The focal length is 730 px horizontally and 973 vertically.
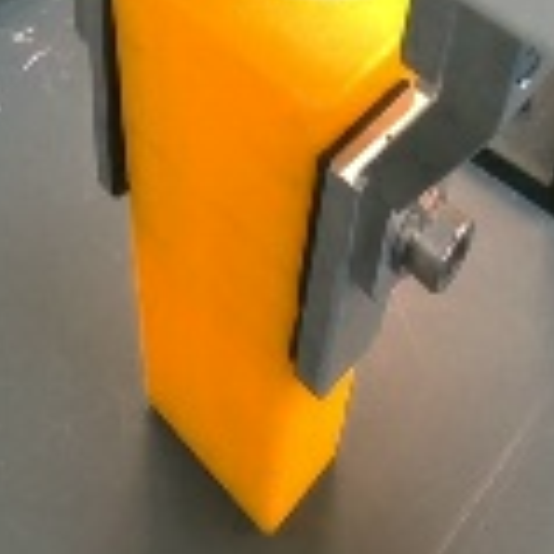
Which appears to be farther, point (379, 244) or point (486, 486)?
point (486, 486)

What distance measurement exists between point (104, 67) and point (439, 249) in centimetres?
6.6

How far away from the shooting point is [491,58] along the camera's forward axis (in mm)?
97

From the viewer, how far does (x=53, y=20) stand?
0.995 feet

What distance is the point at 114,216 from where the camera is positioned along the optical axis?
242 millimetres

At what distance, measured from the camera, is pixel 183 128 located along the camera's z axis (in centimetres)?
13.0

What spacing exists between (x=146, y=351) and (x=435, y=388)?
0.081 m

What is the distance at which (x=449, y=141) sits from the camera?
10.6 centimetres

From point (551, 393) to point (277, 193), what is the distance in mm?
121

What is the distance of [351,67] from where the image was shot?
112 mm

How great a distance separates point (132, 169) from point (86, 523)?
74 mm

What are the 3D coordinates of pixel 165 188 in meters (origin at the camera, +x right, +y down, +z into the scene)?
(-0.022, -0.013, 0.142)

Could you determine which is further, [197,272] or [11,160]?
[11,160]

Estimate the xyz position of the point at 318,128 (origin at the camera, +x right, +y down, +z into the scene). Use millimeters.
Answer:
(6, -16, 109)

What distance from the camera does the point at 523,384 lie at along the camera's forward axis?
210 mm

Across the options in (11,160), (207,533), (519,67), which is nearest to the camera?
(519,67)

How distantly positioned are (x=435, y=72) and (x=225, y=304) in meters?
0.059

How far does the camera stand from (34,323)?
216 millimetres

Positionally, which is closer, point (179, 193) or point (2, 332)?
point (179, 193)

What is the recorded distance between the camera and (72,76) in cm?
28.2

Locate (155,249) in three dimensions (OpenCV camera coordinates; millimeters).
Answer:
(-26, -4, 155)

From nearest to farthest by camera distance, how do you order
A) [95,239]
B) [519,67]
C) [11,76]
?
[519,67]
[95,239]
[11,76]
